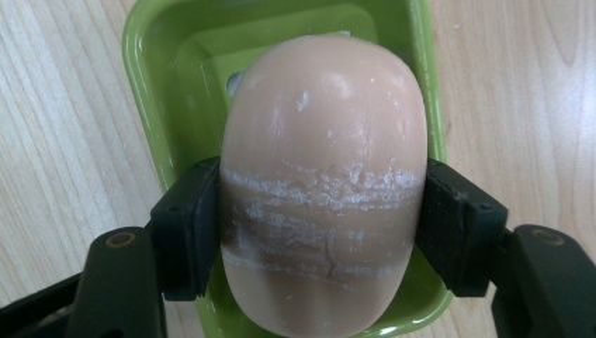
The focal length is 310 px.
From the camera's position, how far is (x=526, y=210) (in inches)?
5.73

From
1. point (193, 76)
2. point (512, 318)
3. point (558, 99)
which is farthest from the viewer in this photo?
point (558, 99)

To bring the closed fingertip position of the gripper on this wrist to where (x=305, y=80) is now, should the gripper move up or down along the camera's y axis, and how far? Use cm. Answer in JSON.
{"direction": "up", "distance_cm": 2.7}

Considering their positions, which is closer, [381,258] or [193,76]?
[381,258]

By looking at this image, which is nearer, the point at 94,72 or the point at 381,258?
the point at 381,258

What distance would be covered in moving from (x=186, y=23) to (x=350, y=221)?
0.08 metres

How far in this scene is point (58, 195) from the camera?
12.6 centimetres

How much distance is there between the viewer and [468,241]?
2.79 inches

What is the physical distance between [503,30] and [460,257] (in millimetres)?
112

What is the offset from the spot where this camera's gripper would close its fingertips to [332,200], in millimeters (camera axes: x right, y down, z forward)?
(0, 1, -38)

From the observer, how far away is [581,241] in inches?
5.95

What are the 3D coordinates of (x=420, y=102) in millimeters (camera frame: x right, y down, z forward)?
(32, -17, 79)

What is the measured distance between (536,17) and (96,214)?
0.679 feet

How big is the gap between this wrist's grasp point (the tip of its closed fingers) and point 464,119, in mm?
75

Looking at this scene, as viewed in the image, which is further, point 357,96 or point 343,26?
point 343,26

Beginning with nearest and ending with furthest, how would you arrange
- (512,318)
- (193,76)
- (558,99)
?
1. (512,318)
2. (193,76)
3. (558,99)

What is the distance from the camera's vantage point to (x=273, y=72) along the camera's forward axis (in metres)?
0.07

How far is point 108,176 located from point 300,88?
0.10m

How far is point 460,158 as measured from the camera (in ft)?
0.46

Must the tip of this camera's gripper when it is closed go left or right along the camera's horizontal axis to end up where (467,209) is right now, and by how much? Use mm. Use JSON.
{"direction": "right", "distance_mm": 31}

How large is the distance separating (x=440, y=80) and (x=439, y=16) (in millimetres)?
27

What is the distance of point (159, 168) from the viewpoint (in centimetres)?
9.5

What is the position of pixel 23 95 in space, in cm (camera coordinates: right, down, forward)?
(-10.8, -2.9, 11.9)

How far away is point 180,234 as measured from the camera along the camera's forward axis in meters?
0.07

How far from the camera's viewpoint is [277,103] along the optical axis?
0.07m

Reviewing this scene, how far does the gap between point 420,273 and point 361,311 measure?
4.5 cm

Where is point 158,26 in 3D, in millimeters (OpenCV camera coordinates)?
(-41, -42, 90)
